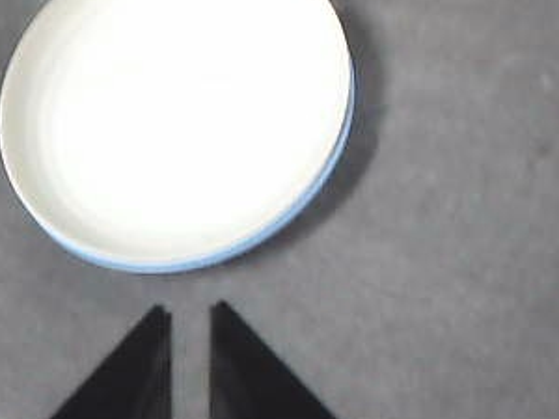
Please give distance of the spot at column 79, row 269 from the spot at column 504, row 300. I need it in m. 0.219
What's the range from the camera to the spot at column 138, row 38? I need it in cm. 50.5
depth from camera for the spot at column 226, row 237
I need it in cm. 42.8
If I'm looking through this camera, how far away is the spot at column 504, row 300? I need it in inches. 16.0
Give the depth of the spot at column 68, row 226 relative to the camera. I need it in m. 0.447
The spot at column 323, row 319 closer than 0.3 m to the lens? No.
